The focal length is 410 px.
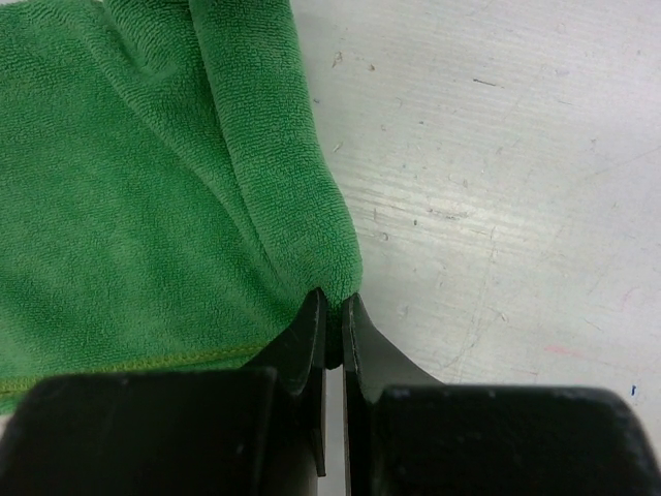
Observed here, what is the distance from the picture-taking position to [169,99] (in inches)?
5.79

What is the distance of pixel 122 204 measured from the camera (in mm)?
163

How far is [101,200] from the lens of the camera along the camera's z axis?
6.45 inches

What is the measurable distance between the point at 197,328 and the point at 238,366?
0.073 ft

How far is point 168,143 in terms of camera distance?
0.152m

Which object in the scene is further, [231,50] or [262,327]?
[262,327]

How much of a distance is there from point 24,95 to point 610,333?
0.260m

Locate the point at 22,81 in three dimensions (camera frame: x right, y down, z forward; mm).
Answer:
(-128, -70, 162)

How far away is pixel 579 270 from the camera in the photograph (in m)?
0.168

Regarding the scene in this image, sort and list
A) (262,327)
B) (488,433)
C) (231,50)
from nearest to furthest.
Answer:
1. (488,433)
2. (231,50)
3. (262,327)

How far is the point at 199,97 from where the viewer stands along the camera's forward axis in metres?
0.148

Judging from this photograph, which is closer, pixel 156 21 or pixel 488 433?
pixel 488 433

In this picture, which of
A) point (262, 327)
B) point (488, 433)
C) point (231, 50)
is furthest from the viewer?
point (262, 327)

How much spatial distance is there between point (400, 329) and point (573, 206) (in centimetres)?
8.9

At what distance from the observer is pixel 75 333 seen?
0.532 feet

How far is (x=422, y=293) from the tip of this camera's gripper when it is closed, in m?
0.042

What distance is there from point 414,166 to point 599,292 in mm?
93

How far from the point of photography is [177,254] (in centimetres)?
16.1

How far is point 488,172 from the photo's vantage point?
17.0cm

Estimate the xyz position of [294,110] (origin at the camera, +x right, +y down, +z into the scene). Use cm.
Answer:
(-1.6, -5.1, 14.5)

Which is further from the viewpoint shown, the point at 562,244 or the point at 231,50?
the point at 562,244

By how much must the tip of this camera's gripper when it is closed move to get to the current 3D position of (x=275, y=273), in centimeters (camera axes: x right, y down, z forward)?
(-2.2, -1.1, 0.3)

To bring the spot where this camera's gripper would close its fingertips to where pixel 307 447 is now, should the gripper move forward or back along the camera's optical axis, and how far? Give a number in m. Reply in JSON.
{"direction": "back", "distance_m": 0.093}

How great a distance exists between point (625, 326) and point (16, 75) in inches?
10.62

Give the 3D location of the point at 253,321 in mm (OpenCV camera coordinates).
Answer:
(-34, 26, 160)

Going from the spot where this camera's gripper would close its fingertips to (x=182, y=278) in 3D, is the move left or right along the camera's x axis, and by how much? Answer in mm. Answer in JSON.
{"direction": "left", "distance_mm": 61}

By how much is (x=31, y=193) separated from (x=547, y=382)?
0.653ft
